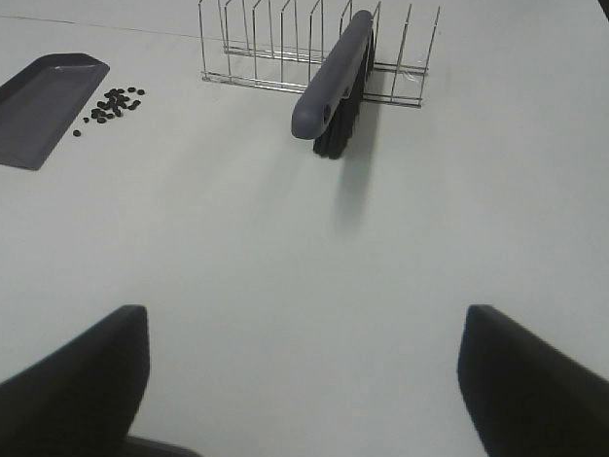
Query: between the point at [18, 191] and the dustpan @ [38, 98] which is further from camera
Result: I'd go with the dustpan @ [38, 98].
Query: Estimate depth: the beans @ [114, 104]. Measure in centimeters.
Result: I'd estimate 62cm.
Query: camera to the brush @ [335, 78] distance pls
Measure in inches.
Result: The depth is 17in.
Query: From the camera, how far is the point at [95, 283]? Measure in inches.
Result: That's 17in.
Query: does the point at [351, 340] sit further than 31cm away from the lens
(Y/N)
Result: Y
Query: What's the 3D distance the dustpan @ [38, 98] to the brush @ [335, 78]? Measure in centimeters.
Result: Estimated: 41cm.
